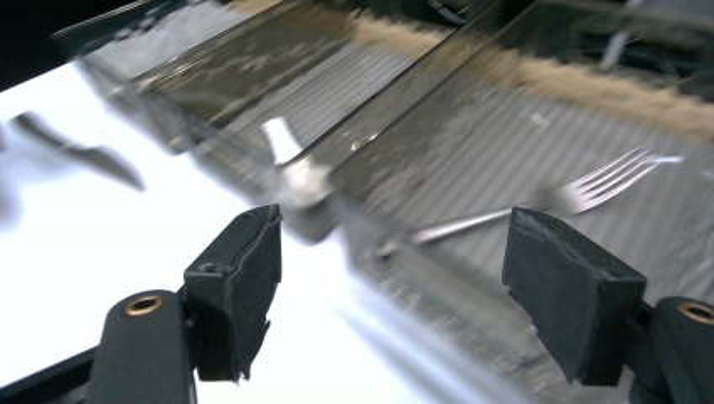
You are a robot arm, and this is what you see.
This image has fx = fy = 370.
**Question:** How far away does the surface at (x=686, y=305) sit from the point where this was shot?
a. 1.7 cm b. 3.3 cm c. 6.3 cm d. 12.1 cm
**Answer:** c

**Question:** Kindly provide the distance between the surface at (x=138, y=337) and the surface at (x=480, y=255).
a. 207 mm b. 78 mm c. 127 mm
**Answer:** a

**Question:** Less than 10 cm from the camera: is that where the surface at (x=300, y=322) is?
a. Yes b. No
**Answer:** b

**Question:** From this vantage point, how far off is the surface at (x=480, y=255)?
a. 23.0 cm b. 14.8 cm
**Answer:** a

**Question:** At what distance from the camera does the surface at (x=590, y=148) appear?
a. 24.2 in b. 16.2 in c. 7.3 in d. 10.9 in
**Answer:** d

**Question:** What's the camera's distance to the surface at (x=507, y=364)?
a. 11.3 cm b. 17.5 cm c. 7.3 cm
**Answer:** b

